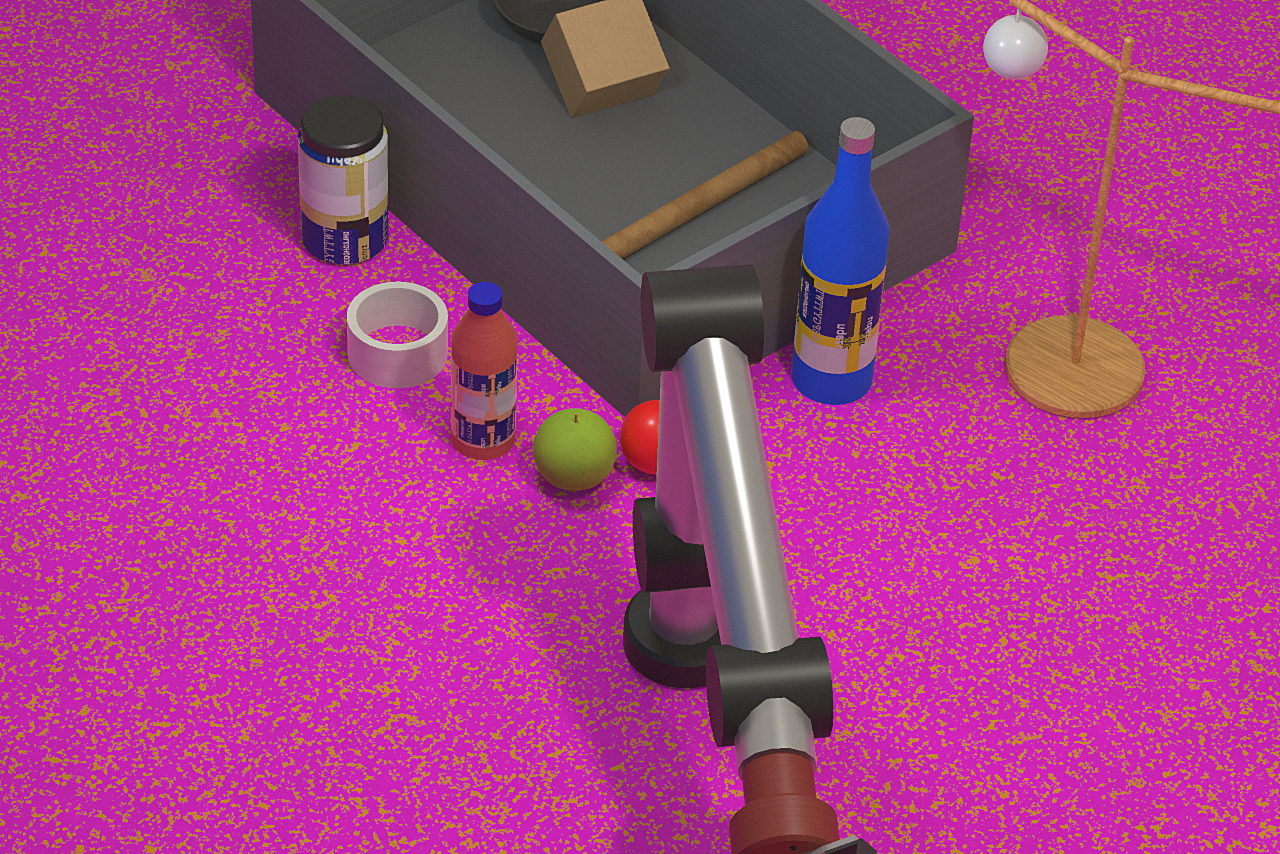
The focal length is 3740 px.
**Question:** Along the viewing direction, how far away is pixel x=538, y=32? Report lengths in meters. Roughly is fine.
**Answer:** 3.8 metres

**Question:** Check whether pixel x=1078, y=852 lies at a greater depth than pixel x=299, y=119. (Y/N)
**Answer:** N

**Question:** What distance separates the bottle @ x=842, y=278 from the camera? Report lengths in meters. Roughly is fine.
**Answer:** 3.3 metres

